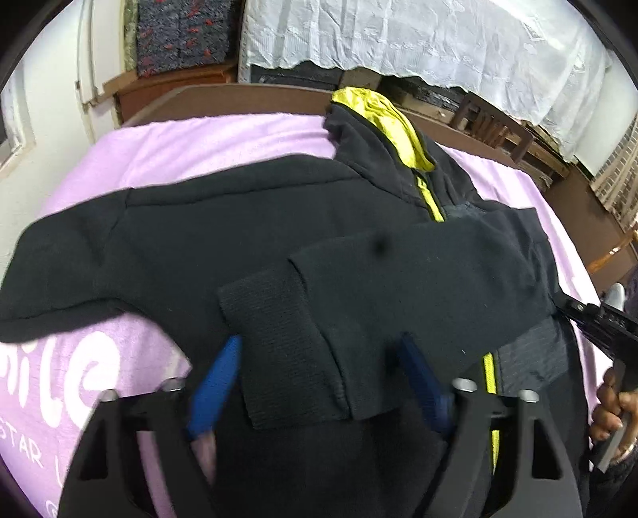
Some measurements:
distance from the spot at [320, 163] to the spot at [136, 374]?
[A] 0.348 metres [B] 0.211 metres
[B] 0.211 metres
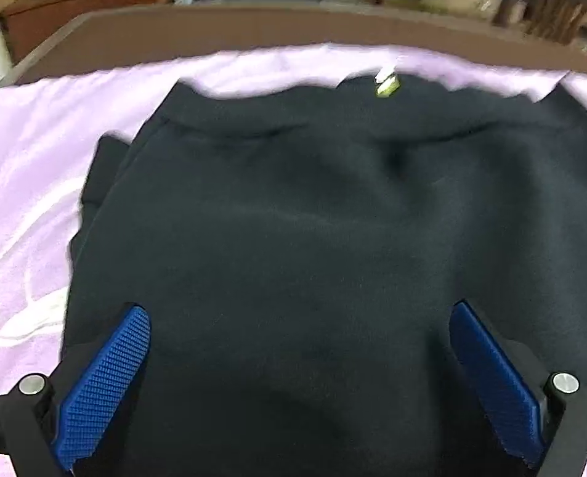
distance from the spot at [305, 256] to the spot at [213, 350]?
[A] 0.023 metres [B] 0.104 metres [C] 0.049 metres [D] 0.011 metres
[C] 0.049 metres
